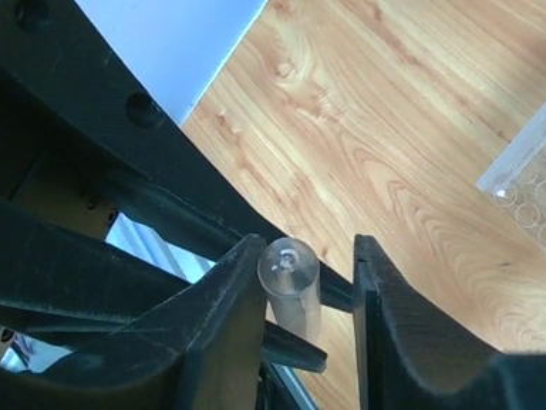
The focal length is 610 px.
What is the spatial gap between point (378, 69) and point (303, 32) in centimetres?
9.1

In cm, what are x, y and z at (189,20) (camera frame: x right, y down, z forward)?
(-7.9, -17.8, 59.0)

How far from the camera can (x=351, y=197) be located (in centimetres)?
48.5

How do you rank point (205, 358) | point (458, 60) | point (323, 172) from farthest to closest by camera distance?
point (323, 172), point (458, 60), point (205, 358)

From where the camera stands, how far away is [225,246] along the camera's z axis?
16.1 cm

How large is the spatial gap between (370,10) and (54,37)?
0.408 metres

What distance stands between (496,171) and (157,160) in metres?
0.292

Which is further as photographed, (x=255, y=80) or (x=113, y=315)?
(x=255, y=80)

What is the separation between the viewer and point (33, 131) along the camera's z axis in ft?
0.469

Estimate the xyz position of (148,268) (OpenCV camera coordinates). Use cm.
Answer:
(-2.8, 1.4, 14.4)

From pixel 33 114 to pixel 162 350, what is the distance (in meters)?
0.074

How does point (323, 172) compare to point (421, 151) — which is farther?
point (323, 172)

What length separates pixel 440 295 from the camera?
0.429 metres

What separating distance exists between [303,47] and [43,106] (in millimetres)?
429

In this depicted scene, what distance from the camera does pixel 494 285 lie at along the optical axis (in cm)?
40.4

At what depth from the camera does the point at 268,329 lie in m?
0.155

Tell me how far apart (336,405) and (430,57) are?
27.6 cm

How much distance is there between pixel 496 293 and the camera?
0.402 metres

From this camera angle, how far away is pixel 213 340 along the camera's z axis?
3.44 inches

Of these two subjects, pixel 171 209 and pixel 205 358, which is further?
pixel 171 209

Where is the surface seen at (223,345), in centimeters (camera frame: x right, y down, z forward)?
(-0.7, 2.1, 9.4)

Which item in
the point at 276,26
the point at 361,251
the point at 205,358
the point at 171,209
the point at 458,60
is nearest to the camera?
the point at 205,358

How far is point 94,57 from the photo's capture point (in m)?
0.131
